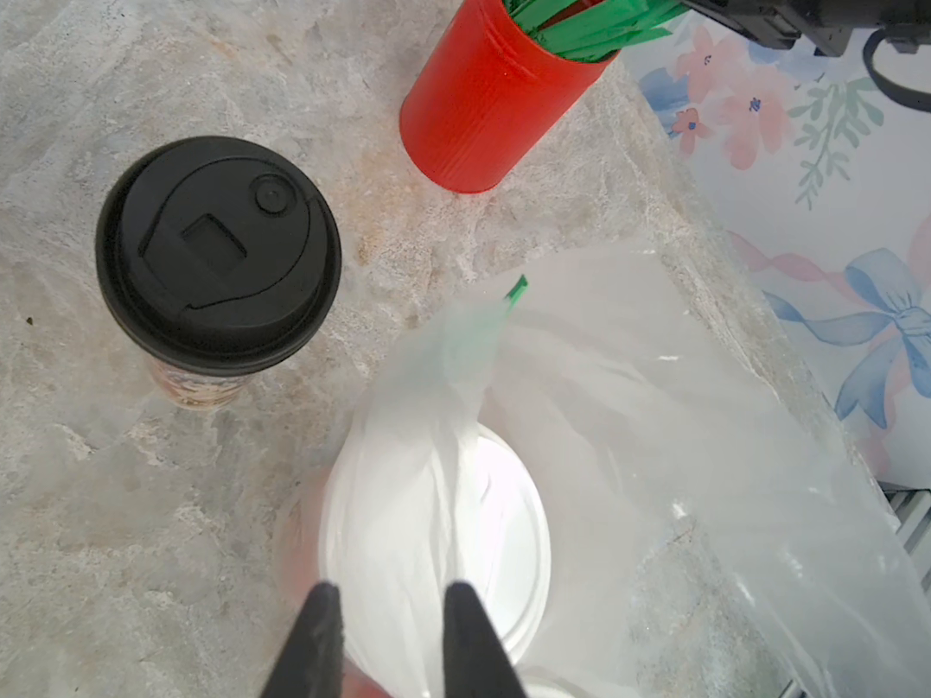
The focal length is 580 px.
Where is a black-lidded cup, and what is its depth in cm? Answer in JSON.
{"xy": [220, 260], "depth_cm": 20.5}
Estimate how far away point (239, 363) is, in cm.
20.4
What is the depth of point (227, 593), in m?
0.33
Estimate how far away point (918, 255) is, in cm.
51.3
